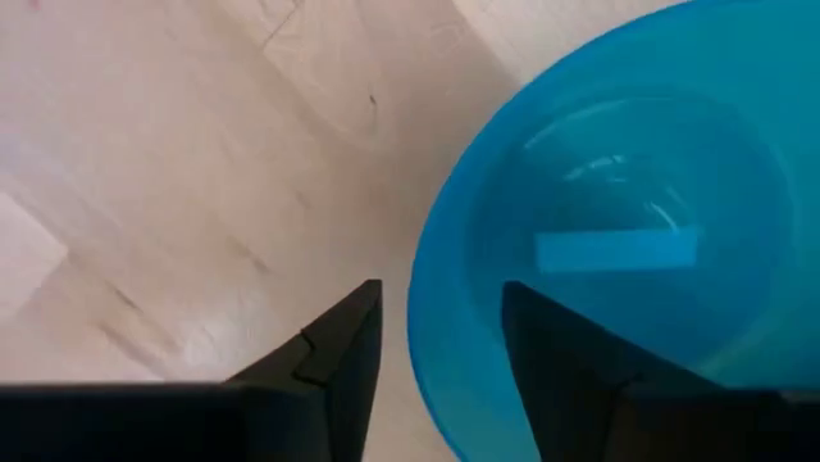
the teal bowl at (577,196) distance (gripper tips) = 5 centimeters
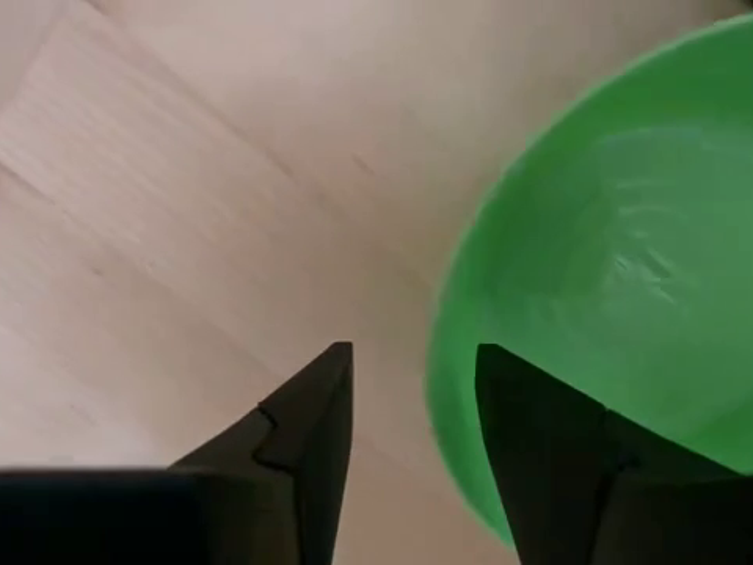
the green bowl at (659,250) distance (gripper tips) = 7 centimeters
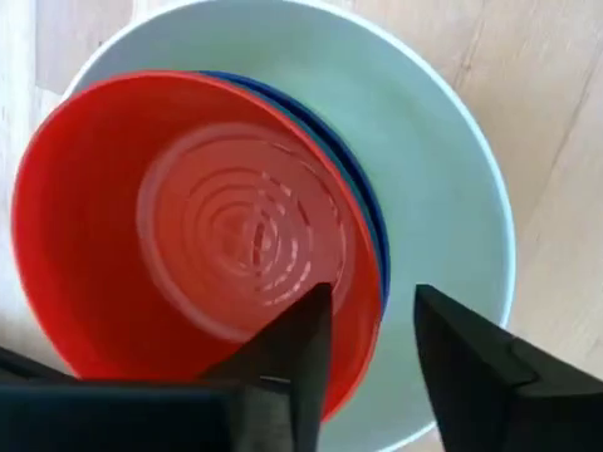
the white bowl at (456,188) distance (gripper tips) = 7 centimeters
